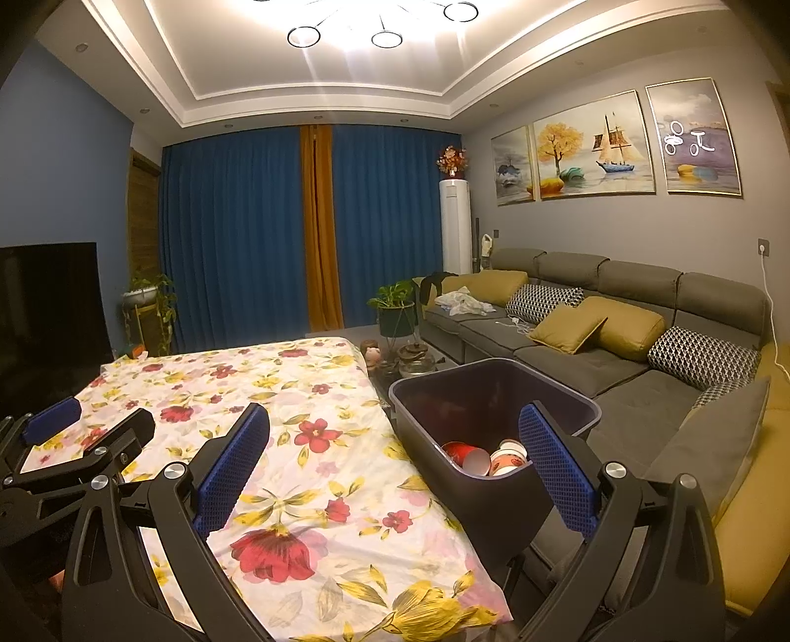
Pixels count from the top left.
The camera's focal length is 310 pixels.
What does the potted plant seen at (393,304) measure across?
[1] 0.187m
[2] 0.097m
[1]
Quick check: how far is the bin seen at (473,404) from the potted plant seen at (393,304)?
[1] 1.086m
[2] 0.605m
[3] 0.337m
[1]
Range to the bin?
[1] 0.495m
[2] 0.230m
[1]
